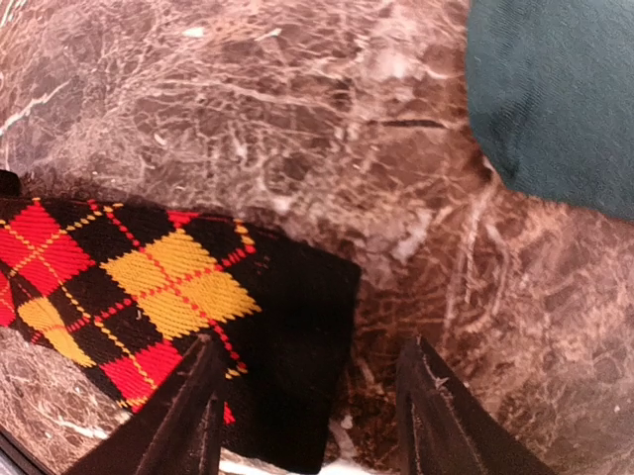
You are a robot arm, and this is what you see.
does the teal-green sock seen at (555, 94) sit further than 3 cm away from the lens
Yes.
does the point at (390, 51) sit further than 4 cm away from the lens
Yes.
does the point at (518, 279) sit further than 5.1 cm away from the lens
Yes.
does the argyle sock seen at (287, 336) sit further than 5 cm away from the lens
Yes.
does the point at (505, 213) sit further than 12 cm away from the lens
No.
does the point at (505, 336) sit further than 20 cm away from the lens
No.
